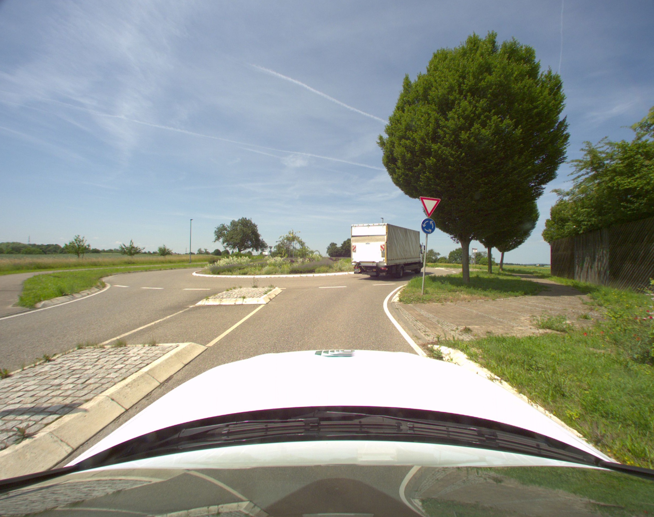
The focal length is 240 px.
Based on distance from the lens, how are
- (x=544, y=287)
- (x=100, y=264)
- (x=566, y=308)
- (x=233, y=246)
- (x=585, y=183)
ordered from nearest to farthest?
1. (x=566, y=308)
2. (x=544, y=287)
3. (x=585, y=183)
4. (x=100, y=264)
5. (x=233, y=246)

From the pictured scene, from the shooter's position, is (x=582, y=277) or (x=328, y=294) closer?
(x=328, y=294)

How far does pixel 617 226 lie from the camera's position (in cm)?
1131

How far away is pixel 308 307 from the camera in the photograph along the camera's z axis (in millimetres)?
7565

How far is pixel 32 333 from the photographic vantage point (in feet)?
17.1

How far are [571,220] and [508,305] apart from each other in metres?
12.7

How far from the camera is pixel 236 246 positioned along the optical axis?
235 feet

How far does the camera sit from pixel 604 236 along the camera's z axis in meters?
12.3

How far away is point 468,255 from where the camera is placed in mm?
11383

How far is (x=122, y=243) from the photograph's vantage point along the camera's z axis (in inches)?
1567

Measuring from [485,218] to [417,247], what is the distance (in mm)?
10261

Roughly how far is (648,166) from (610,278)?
5.19 metres

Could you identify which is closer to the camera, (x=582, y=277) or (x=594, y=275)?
(x=594, y=275)

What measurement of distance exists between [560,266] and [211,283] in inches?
962

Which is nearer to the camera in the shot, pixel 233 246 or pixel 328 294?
pixel 328 294

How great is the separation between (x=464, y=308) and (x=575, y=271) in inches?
562

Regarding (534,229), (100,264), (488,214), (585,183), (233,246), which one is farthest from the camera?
(233,246)

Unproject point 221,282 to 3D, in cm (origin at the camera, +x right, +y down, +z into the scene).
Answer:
(-688, 157, 1532)

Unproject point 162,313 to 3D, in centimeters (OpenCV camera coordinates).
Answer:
(-480, 157, 693)

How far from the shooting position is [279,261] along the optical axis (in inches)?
860

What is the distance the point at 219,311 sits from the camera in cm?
713

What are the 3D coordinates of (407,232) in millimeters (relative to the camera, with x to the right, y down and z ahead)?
(5731, -1817, 18393)

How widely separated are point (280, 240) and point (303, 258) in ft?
21.4
